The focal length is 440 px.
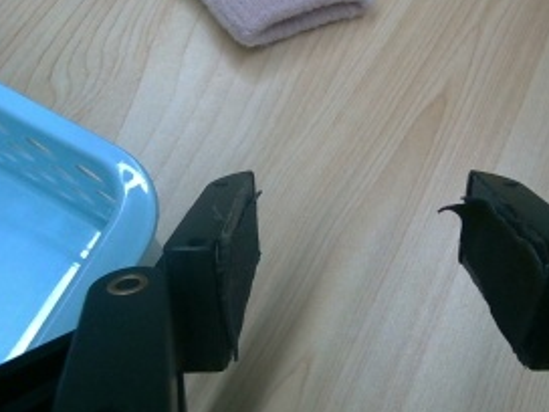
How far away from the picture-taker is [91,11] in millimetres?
224

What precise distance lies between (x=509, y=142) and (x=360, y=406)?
144mm

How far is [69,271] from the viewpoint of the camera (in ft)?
0.588

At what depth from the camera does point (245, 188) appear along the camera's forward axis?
10.2cm

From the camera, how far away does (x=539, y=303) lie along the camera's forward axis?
7.1cm

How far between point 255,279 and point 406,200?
2.99 inches

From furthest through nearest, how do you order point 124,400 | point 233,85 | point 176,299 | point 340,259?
point 233,85 → point 340,259 → point 176,299 → point 124,400

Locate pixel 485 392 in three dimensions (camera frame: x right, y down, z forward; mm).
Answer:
(85, 76, 165)

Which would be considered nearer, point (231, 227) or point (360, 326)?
point (231, 227)

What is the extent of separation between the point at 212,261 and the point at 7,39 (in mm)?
197

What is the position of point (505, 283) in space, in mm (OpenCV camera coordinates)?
(46, 16, 82)

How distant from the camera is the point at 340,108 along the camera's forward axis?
20.8 centimetres

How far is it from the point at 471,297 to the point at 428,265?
23 millimetres

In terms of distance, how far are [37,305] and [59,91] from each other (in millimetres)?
94

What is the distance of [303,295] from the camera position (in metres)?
0.178

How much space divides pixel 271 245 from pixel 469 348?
9.3 centimetres

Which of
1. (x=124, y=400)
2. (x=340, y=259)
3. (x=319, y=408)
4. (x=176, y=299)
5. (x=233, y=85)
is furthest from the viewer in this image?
(x=233, y=85)

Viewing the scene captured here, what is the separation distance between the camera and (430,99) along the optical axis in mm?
212

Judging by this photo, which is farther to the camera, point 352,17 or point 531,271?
point 352,17

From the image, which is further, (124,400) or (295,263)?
(295,263)

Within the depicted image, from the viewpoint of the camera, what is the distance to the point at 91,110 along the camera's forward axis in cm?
20.5

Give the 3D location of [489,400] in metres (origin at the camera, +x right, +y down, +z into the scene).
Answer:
(0.086, 0.079, 0.164)

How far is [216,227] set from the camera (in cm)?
8.5
